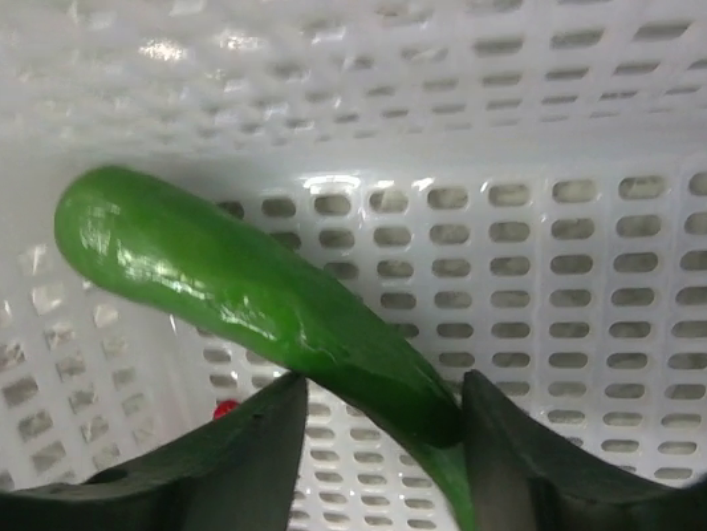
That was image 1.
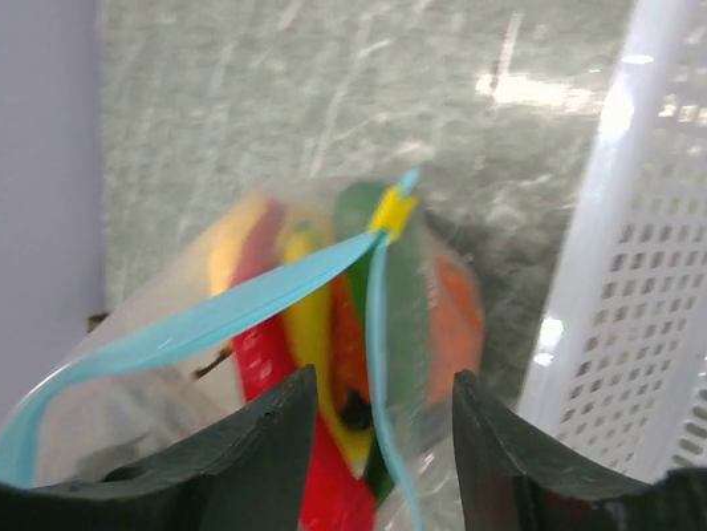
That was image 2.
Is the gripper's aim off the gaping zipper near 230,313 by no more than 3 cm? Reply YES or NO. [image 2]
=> NO
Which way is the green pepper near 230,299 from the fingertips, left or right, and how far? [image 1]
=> It comes to 3.4 cm left.
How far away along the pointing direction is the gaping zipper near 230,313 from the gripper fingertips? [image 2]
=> It's 1.7 cm.
